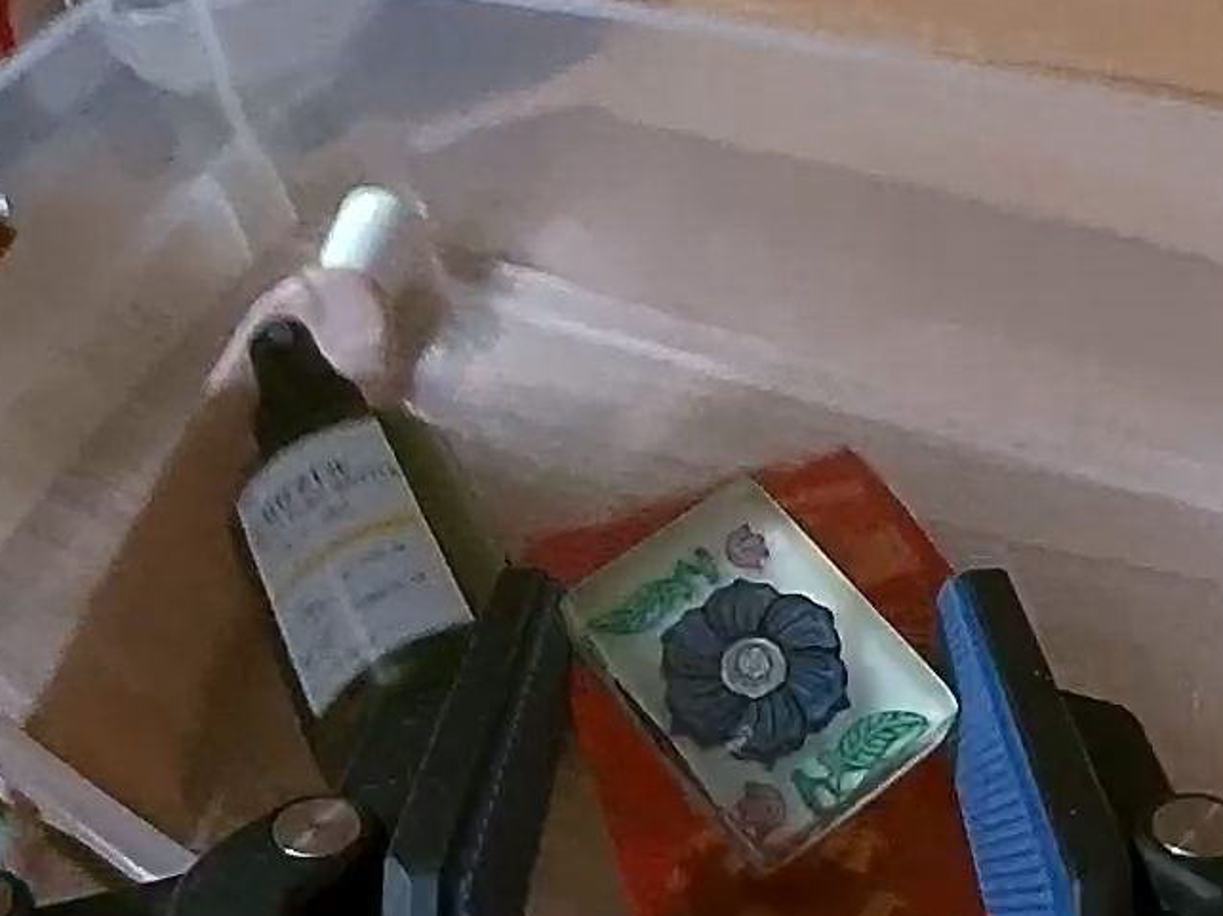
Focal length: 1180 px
(1) If this photo were rotated 90 degrees clockwise, would the blue flower at pixel (759, 671) be below or above the white cap at pixel (378, 233)?
Solution: Below.
(2) Which way does the white cap at pixel (378, 233) slide in the picture if it's pulled away from the blue flower at pixel (759, 671), right or left?
Solution: Left.
